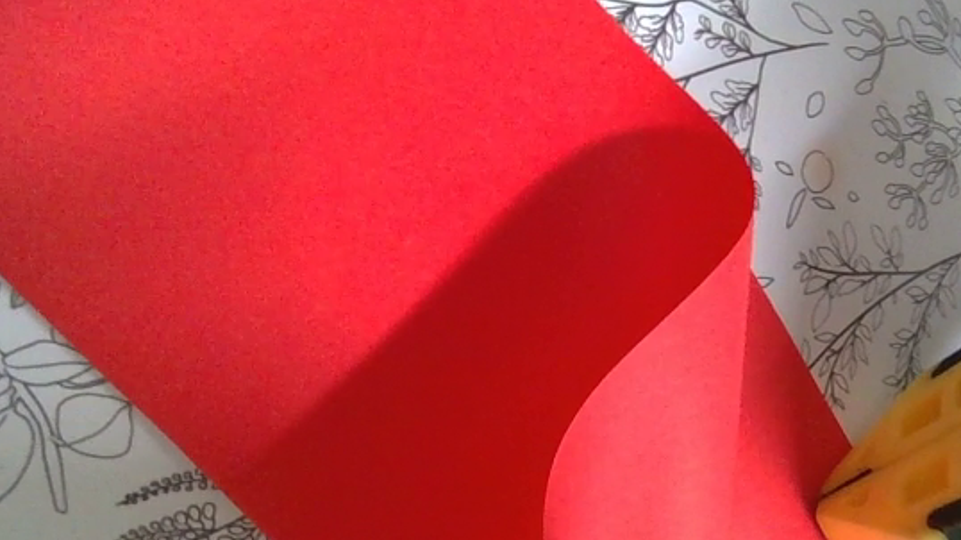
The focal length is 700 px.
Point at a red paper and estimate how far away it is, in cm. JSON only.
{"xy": [356, 206], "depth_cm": 10.4}
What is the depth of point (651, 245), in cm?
12.7
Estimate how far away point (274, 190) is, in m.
0.099
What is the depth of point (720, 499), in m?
0.132
